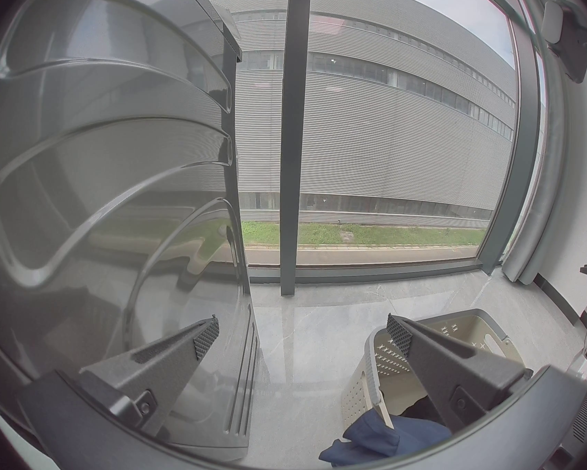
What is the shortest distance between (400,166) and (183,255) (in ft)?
2.869

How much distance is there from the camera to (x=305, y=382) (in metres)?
0.489

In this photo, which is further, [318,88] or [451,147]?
[451,147]

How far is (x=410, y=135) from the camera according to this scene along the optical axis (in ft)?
2.087

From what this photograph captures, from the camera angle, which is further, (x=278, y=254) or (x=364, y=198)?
(x=278, y=254)

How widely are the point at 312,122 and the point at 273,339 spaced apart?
847 millimetres

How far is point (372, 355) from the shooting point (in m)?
0.259

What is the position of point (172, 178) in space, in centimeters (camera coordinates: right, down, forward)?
(-10.3, -4.7, 13.1)

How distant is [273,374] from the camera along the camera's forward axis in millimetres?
510

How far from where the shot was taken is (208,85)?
6.23 inches

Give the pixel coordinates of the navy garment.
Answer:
(382, 440)

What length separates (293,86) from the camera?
43.5 centimetres

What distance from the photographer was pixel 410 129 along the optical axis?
0.622m

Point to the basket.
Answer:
(479, 328)

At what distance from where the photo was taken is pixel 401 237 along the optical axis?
89.4 cm

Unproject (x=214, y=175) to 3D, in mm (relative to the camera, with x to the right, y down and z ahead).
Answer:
(-104, -77, 218)

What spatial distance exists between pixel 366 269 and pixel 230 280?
32.38 inches

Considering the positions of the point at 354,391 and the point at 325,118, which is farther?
the point at 325,118

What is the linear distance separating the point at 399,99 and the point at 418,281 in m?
0.958
